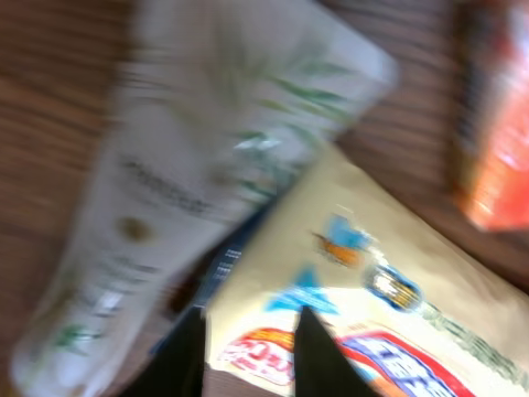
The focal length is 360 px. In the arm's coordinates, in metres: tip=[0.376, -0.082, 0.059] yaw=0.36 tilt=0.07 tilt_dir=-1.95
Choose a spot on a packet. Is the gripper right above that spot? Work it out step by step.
Packet: pixel (343, 257)
Going straight down, the gripper lands at: (246, 216)
Gap right in the picture ≈ 0.036 m
Gap up in the picture ≈ -0.008 m
Picture right, in the arm's axes = (cos(yaw), sin(yaw)) = (cos(0.36), sin(0.36)) = (0.936, 0.352)
Picture up, in the arm's axes = (-sin(yaw), cos(yaw)) = (-0.352, 0.936)
Move = gap right × picture right + gap up × picture up = 0.036 × (0.936, 0.352) + (-0.008) × (-0.352, 0.936) = (0.037, 0.005) m
Target = tip + move = (0.376, -0.082) + (0.037, 0.005) = (0.413, -0.077) m
Length of the move = √(0.037² + 0.005²) = 0.037 m
Lined up (within 0.02 m)? 0.037 ≥ 0.02, so no
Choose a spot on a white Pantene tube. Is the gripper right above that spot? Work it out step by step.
White Pantene tube: pixel (252, 76)
Going straight down, the gripper lands at: (246, 216)
Gap right in the picture ≈ 0.001 m
Gap up in the picture ≈ 0.056 m
Picture right, in the arm's axes = (cos(yaw), sin(yaw)) = (cos(0.36), sin(0.36)) = (0.936, 0.352)
Picture up, in the arm's axes = (-sin(yaw), cos(yaw)) = (-0.352, 0.936)
Move = gap right × picture right + gap up × picture up = 0.001 × (0.936, 0.352) + 0.056 × (-0.352, 0.936) = (-0.019, 0.053) m
Target = tip + move = (0.376, -0.082) + (-0.019, 0.053) = (0.357, -0.029) m
Length of the move = √((-0.019)² + 0.053²) = 0.056 m
Lined up (within 0.02 m)? 0.056 ≥ 0.02, so no
